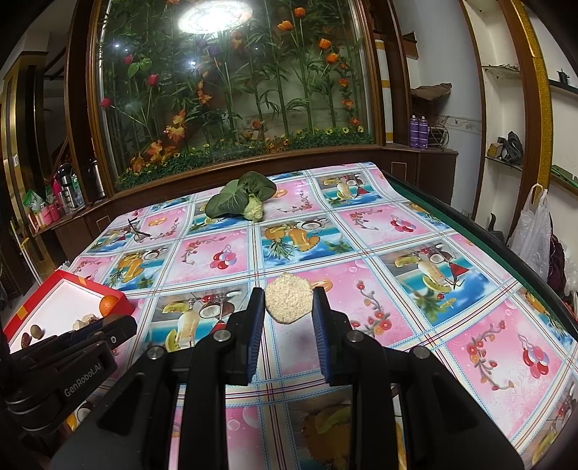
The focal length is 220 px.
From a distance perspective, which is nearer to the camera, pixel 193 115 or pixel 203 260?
pixel 203 260

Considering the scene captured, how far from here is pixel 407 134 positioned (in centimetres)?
116.5

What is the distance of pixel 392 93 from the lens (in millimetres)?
1141

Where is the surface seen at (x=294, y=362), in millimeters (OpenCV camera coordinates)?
(6, 98, 157)

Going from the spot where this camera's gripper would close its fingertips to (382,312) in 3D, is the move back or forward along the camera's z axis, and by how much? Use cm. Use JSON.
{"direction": "forward", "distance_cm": 5.8}

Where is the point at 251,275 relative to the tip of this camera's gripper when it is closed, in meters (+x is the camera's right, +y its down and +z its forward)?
(-0.043, 0.008, 0.131)

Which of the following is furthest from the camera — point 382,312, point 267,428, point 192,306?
point 192,306

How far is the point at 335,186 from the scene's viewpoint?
46.9 cm

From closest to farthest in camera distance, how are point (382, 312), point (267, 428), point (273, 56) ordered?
point (267, 428) < point (382, 312) < point (273, 56)

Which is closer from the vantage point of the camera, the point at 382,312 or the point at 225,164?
the point at 382,312

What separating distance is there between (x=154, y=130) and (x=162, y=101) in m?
0.180

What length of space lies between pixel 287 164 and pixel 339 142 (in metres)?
0.344

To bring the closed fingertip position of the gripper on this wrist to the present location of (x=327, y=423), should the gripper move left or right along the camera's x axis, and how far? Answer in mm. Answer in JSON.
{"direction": "right", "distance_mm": 26}

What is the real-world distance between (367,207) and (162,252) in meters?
0.375

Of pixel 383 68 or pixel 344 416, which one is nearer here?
pixel 344 416

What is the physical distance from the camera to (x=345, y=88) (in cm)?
108.7

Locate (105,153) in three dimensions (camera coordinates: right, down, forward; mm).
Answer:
(-1115, -522, 954)

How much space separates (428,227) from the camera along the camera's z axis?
0.303 metres

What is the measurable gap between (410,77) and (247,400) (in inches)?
74.36

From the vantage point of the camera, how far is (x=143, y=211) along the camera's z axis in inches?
19.63

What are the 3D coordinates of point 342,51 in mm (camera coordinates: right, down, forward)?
(335, -1118, 951)

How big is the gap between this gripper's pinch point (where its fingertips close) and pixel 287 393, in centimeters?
7.6

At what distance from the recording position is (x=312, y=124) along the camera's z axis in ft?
3.869

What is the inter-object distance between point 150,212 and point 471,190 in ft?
5.508

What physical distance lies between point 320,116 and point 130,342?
1343mm

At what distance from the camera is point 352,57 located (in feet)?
3.203

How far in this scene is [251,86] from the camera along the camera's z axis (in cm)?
101.6
